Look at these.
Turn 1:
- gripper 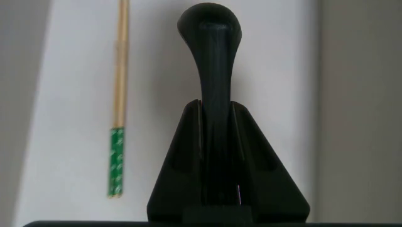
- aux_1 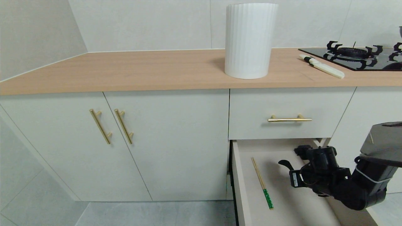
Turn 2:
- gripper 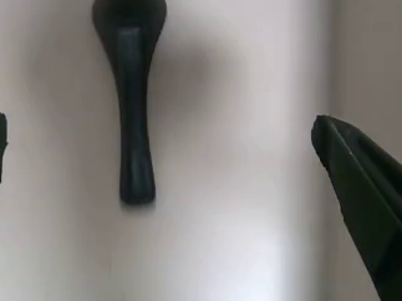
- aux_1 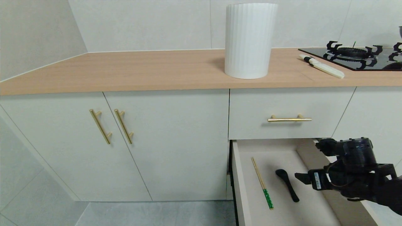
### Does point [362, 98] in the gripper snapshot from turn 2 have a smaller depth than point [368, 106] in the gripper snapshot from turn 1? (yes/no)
No.

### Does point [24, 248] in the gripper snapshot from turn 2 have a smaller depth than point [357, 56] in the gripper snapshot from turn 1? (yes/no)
No.

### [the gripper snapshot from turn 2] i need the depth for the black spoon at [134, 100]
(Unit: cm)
26.7

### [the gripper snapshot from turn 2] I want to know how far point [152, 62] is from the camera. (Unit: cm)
28.2

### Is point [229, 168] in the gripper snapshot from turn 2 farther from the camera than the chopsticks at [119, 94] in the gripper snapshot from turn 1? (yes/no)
Yes.

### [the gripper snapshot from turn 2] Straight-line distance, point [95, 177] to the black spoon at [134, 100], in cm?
5.8

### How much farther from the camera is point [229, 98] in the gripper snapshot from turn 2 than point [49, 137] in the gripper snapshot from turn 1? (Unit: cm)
5.7

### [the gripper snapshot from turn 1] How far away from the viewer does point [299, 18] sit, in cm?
26.7

